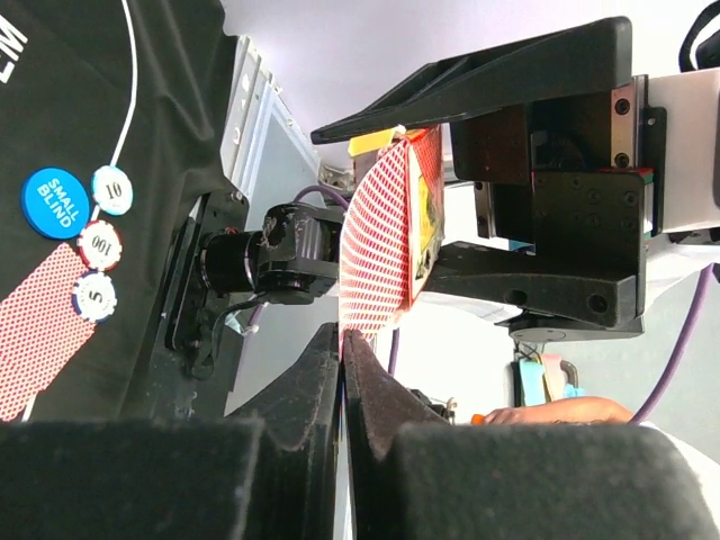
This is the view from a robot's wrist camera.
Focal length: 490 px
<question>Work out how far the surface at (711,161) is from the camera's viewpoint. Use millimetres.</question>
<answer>172 millimeters</answer>
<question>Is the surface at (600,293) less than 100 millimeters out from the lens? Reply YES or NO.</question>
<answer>NO</answer>
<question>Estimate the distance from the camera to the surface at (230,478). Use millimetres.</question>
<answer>31 millimeters</answer>
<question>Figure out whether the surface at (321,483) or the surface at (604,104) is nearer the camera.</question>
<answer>the surface at (321,483)</answer>
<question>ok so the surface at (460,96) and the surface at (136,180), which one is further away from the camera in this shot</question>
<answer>the surface at (136,180)</answer>
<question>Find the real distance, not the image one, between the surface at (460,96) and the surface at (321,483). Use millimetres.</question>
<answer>169 millimeters</answer>
